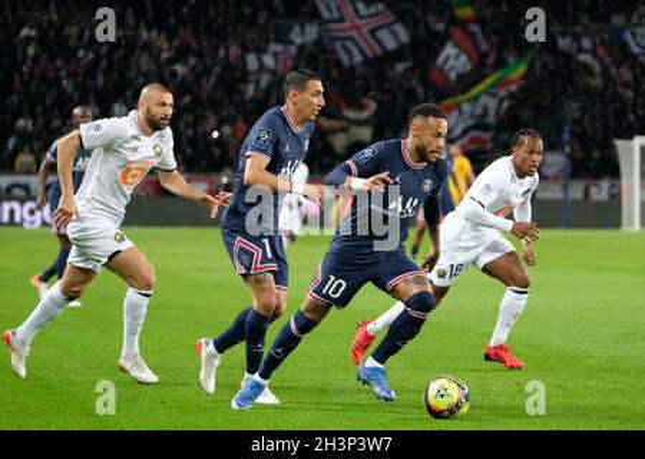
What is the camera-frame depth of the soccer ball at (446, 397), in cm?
1582.8
